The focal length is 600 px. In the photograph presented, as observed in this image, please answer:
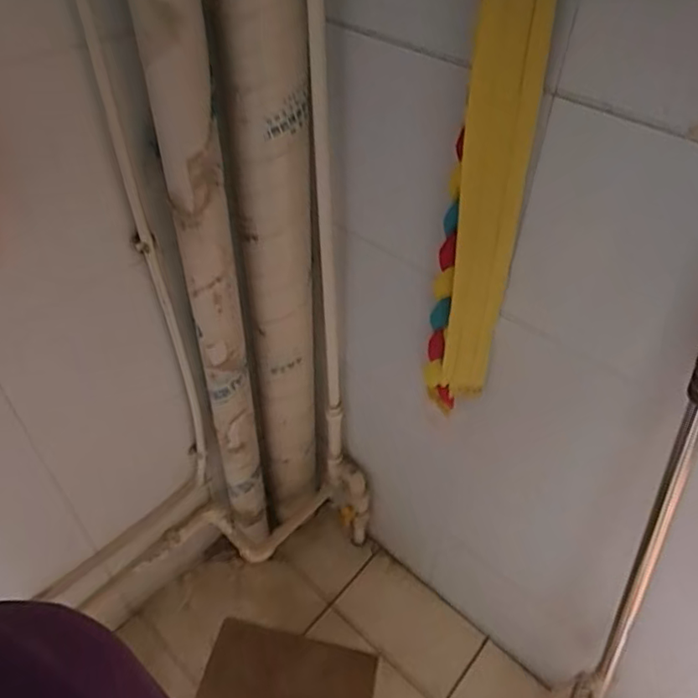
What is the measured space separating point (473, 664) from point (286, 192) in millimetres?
1064

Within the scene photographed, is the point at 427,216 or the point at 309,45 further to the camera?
the point at 427,216

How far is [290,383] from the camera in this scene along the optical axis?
3.703 ft

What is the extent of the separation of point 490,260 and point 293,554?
3.247 ft

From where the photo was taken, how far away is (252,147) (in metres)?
0.781

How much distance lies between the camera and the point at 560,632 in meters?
1.161

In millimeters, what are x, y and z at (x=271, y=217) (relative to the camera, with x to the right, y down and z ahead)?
(-113, -192, 867)

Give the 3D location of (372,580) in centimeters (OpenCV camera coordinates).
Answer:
(5.6, 54.1, 143.2)

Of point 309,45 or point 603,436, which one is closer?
point 309,45

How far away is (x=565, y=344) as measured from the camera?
0.831 meters

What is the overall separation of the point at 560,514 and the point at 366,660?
0.433m

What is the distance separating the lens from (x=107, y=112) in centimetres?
72.0

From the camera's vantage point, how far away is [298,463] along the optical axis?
1333mm

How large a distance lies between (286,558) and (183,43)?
1.171 m

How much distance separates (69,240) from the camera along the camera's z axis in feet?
2.834

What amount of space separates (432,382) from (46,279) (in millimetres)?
615

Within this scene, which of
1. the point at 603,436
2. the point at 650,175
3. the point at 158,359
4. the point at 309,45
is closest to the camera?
the point at 650,175

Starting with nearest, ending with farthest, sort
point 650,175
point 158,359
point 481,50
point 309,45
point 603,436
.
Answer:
point 481,50
point 650,175
point 309,45
point 603,436
point 158,359

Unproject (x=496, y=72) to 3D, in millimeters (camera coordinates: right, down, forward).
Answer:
(146, -274, 579)

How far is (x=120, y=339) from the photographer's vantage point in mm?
1028

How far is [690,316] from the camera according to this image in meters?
0.765

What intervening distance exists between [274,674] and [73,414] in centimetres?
59.3

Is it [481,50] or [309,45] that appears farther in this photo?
[309,45]
